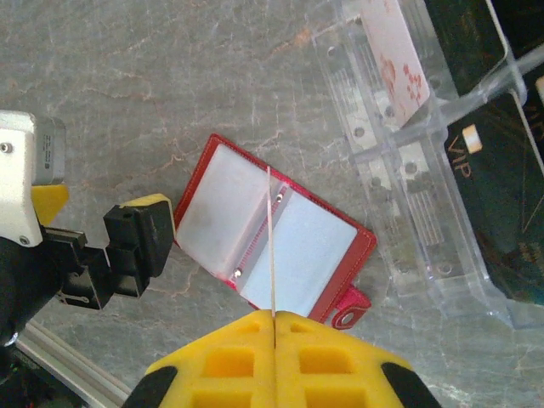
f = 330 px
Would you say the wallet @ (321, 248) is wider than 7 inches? No
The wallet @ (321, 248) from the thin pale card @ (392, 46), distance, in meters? 0.139 meters
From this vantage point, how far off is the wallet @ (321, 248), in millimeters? 245 millimeters
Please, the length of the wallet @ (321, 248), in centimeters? 17.8 centimeters
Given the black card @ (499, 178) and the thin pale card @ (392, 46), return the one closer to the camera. The black card
